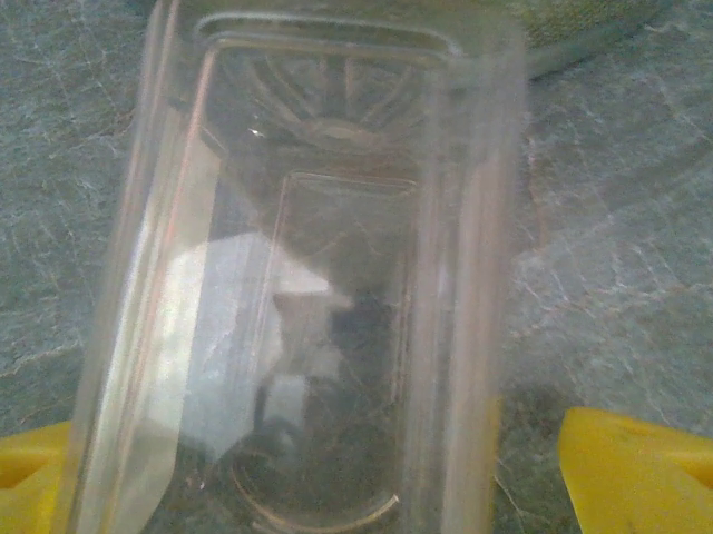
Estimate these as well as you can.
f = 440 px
Find the depth of the spot at pixel (x=383, y=151). Report lengths in cm. -> In this image, the depth of the spot at pixel (x=383, y=151) is roughly 11.3 centimetres.
How far into the scene is the spot at pixel (x=37, y=32), counting from the camera in cm? -> The scene depth at the spot at pixel (x=37, y=32) is 12.0 centimetres.
Tell me the distance from the viewpoint to the spot at pixel (x=626, y=247). Report lengths in cm. -> From the lens, the spot at pixel (x=626, y=247) is about 10.7 centimetres away.
The spot at pixel (x=674, y=483) and the spot at pixel (x=525, y=204): which of them is farther from the lens? -> Depth comparison of the spot at pixel (x=674, y=483) and the spot at pixel (x=525, y=204): the farther is the spot at pixel (x=525, y=204).
From the camera's point of view, is the spot at pixel (x=598, y=60) more than 7 centimetres away? Yes or no? -> yes
